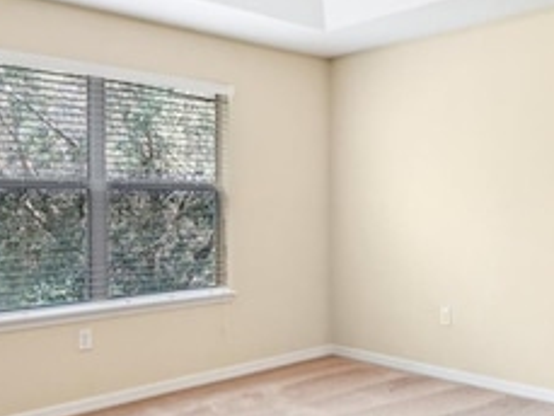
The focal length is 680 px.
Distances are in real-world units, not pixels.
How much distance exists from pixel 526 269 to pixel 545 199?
0.47m

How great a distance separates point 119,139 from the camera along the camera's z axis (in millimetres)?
4461

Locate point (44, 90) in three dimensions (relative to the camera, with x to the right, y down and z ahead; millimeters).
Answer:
(-1328, -683, 4164)

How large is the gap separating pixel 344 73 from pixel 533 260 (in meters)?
2.17

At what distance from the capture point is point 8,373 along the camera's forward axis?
13.0 ft

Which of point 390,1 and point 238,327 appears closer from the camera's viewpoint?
point 390,1

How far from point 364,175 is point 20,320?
2.62 meters

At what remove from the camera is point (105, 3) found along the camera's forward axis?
4.17 metres

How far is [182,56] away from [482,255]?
7.94 ft

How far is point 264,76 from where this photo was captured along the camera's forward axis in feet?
16.9

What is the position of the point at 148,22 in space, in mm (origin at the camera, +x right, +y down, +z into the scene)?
(-799, -1194, 4539)

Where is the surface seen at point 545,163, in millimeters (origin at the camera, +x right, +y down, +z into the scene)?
(1677, -277, 4053)

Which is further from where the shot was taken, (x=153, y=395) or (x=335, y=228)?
(x=335, y=228)

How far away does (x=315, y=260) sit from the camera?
214 inches

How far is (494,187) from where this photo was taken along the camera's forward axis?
434cm

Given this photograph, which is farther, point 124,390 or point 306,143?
point 306,143

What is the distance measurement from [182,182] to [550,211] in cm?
244

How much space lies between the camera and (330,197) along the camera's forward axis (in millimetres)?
5537

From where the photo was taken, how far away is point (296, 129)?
5.33m

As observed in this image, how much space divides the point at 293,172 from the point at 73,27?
1.90 metres

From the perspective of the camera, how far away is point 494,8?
13.2 ft
